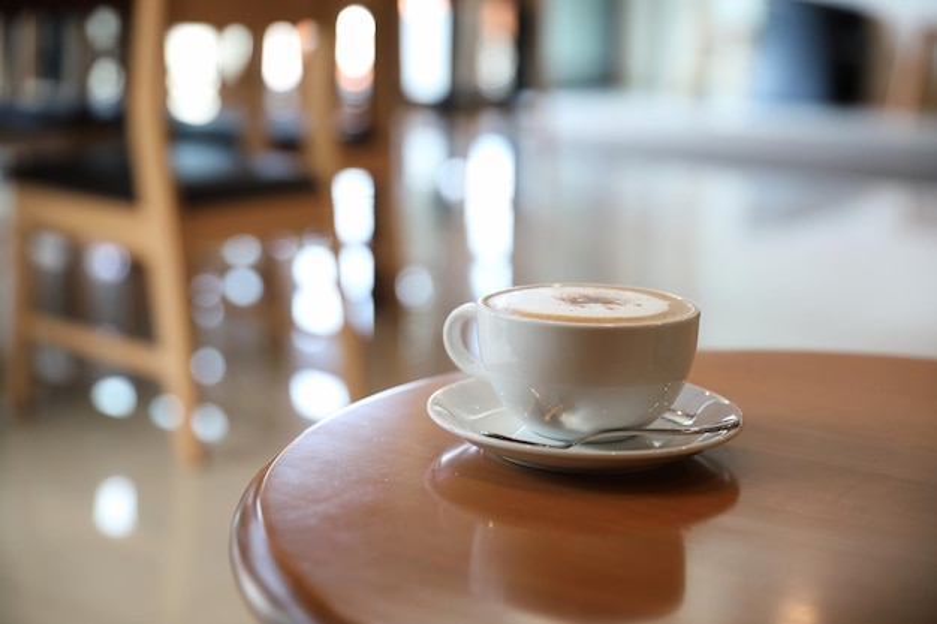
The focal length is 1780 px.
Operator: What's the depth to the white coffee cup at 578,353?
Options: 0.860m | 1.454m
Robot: 0.860m
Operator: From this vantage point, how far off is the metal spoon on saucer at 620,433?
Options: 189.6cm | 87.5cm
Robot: 87.5cm
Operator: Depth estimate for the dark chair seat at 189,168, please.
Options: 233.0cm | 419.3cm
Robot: 233.0cm
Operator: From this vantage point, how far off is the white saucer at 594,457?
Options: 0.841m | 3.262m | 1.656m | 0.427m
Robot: 0.841m
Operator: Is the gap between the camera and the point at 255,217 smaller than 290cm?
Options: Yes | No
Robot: Yes
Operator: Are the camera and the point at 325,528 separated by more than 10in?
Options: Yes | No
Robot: Yes
